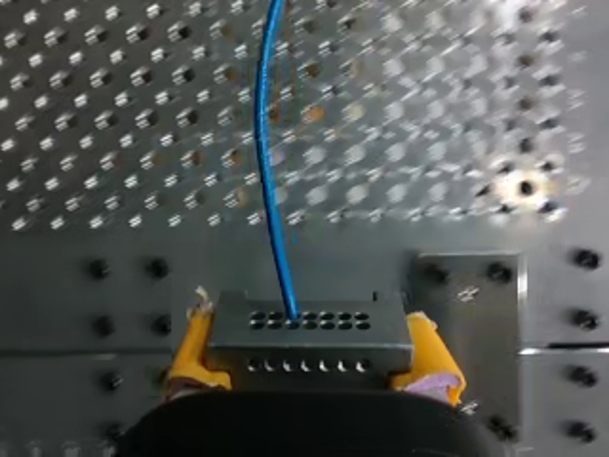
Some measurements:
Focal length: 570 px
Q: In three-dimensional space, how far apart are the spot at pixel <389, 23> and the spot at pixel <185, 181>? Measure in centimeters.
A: 12 cm
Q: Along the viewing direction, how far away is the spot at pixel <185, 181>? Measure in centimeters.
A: 28 cm
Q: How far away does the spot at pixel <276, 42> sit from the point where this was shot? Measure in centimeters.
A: 27 cm
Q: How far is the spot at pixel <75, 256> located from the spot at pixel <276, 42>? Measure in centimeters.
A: 15 cm
